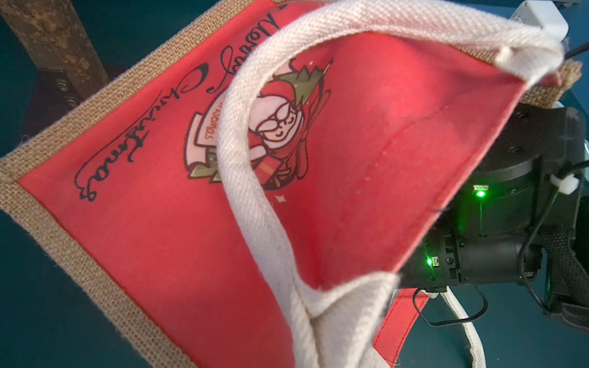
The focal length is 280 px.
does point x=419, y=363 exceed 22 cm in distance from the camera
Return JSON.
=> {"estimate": true}
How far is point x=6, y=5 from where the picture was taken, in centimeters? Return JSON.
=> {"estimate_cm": 24.1}
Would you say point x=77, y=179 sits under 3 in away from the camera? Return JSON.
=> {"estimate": false}
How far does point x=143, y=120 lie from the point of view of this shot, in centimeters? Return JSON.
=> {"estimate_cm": 19.1}
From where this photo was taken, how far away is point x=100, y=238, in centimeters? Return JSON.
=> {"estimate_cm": 15.1}
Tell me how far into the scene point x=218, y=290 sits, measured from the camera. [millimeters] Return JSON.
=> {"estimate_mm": 128}
